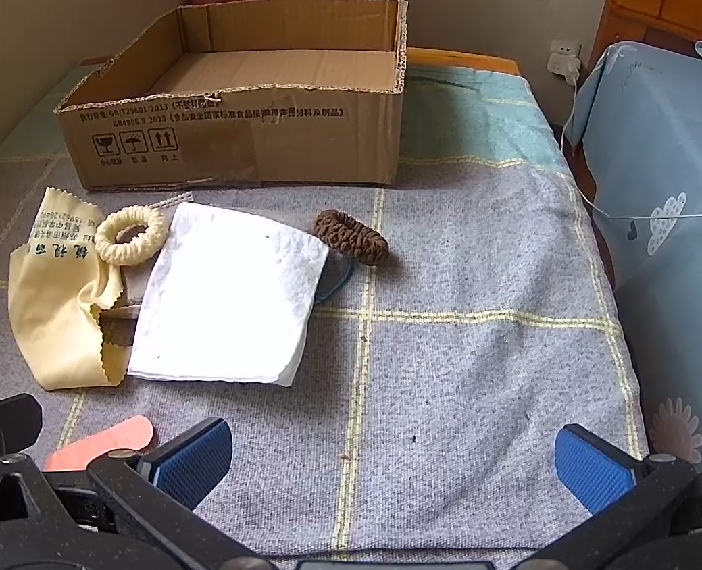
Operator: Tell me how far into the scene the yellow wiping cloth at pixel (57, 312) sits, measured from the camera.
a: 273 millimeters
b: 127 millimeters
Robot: a
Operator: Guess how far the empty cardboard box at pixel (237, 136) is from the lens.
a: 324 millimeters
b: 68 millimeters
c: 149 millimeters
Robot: a
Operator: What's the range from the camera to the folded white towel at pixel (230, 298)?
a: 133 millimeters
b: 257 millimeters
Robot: b
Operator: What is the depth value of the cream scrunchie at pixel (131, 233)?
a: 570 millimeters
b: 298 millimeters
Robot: b
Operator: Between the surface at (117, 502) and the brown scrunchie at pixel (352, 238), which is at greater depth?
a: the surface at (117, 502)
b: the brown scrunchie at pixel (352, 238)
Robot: b
